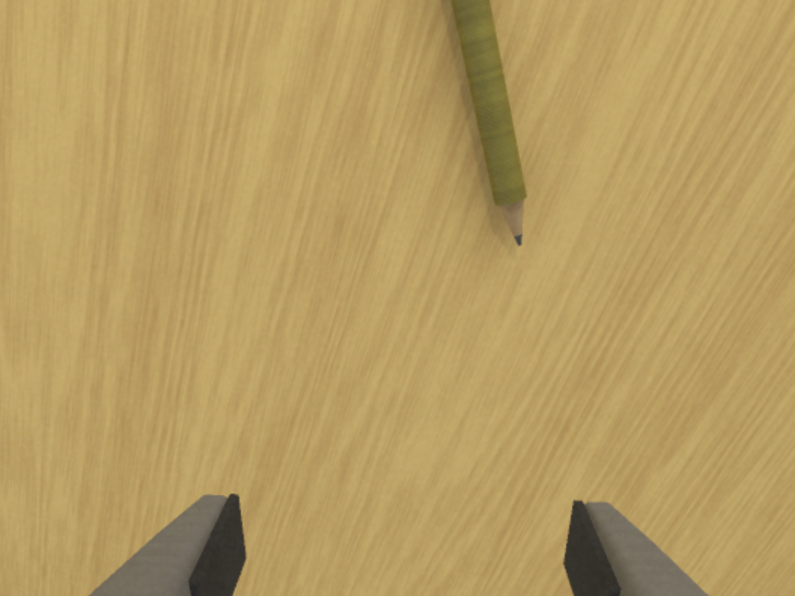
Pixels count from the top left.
**Question:** How far ahead, along the approach direction, is the pen from the gripper fingers?
**Answer:** 74 mm

**Question:** Where's the pen relative to the claw, left or right?
**Answer:** right

**Question:** What depth does the camera see the surface at <417, 468> at?
**Answer:** 215 mm

**Question:** what's the side-to-side gap from the fingers to the surface at <417, 468>
**Answer:** right 4 mm

**Question:** If the gripper were to line up with the surface at <336, 181>, would it shift left or right?
**Answer:** left

**Question:** which way to nudge the arm for the surface at <77, 169>, left or right
**Answer:** left

**Question:** The surface at <336, 181>: how far in front of the fingers, along the direction the hand points?
**Answer:** 85 mm

